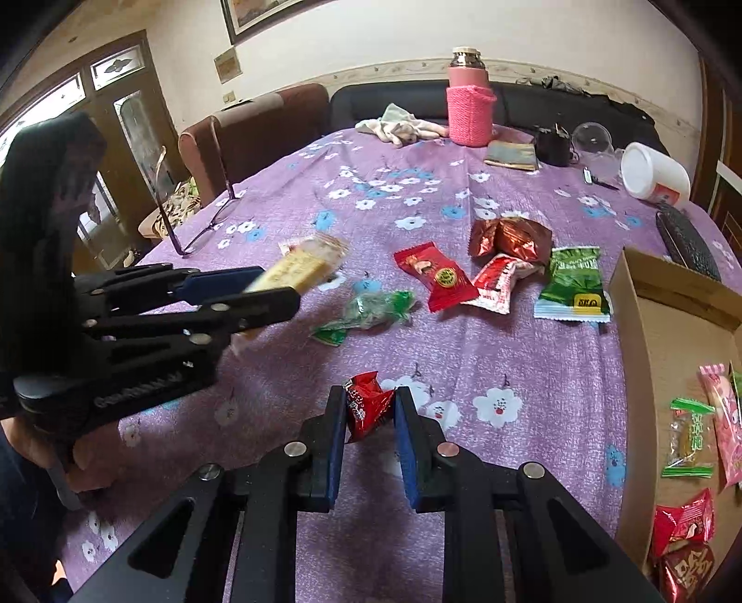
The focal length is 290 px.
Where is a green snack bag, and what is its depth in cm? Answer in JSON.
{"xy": [367, 311], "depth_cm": 17.0}
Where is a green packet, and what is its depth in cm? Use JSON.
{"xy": [573, 296], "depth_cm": 14.5}
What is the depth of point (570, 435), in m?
0.11
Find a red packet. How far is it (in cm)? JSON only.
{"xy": [369, 400], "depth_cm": 11.8}
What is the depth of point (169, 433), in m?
0.15
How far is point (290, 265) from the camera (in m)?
0.17
